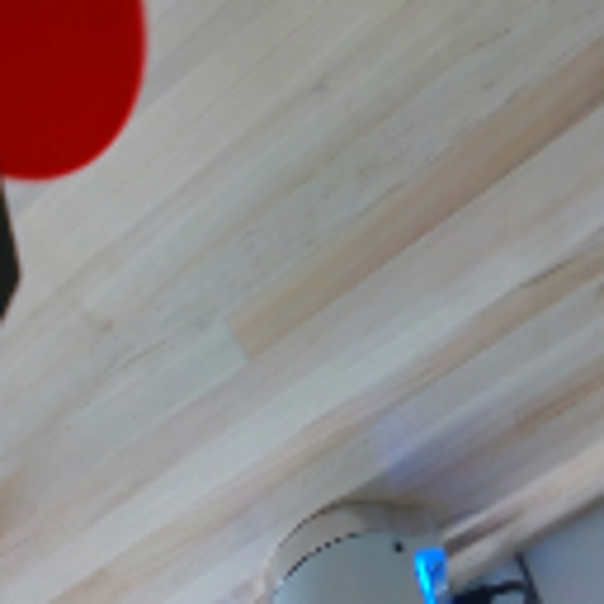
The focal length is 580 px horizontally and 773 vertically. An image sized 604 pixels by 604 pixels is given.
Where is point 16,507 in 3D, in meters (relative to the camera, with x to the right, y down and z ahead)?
(-0.190, 0.103, 0.391)

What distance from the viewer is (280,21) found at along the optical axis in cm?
26.3

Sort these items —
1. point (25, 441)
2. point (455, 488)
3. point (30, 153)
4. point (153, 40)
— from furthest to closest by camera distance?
point (455, 488) → point (25, 441) → point (153, 40) → point (30, 153)

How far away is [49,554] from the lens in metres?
0.424

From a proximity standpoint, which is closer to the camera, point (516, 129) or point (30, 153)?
point (30, 153)

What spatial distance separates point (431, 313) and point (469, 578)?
29.9 cm

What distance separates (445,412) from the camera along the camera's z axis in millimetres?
442

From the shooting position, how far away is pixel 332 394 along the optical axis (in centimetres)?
40.2

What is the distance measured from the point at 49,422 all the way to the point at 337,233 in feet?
0.639

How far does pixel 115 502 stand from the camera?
1.344ft

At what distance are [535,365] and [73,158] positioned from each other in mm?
359

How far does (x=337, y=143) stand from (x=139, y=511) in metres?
0.251

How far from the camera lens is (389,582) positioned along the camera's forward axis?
1.497 feet

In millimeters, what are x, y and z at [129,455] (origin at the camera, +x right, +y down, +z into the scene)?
(-115, 77, 388)

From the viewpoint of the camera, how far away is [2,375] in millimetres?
331

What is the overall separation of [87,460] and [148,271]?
0.125 meters

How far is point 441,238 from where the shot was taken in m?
0.351

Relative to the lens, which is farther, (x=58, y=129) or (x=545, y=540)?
(x=545, y=540)

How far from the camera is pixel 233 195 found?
0.997 ft

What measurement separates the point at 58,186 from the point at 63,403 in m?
0.117

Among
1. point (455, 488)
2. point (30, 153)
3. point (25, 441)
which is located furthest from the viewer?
point (455, 488)

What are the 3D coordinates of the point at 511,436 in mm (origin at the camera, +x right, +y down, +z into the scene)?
(170, 83, 477)

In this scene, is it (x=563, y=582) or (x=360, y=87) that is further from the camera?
(x=563, y=582)
